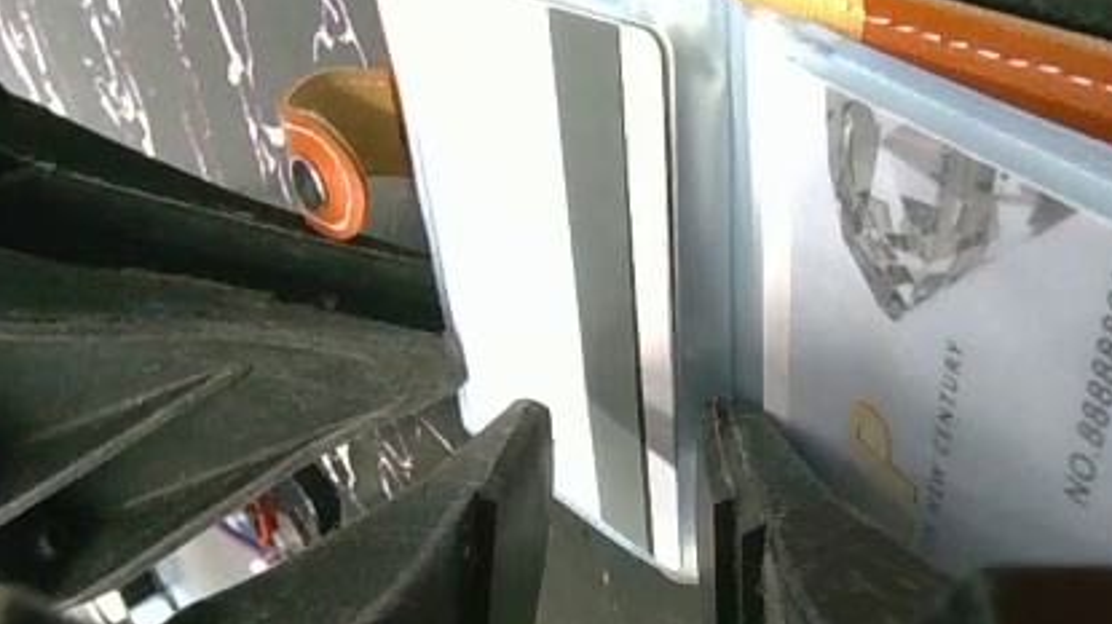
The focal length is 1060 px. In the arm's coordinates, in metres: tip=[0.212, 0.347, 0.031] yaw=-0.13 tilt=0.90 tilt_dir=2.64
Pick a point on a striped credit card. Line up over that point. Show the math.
Striped credit card: pixel (491, 183)
Spot straight below the gripper: (638, 409)
Error right in the picture ≈ -0.031 m
Error up in the picture ≈ 0.025 m
Picture right, in the arm's axes = (cos(yaw), sin(yaw)) = (cos(-0.13), sin(-0.13)) = (0.992, -0.130)
Picture up, in the arm's axes = (-sin(yaw), cos(yaw)) = (0.130, 0.992)
Move = error right × picture right + error up × picture up = -0.031 × (0.992, -0.130) + 0.025 × (0.130, 0.992) = (-0.028, 0.029) m
New position = tip + move = (0.212, 0.347) + (-0.028, 0.029) = (0.184, 0.376) m
Distance to move = √((-0.028)² + 0.029²) = 0.040 m
Lined up before moving (within 0.02 m)? 0.040 ≥ 0.02, so no
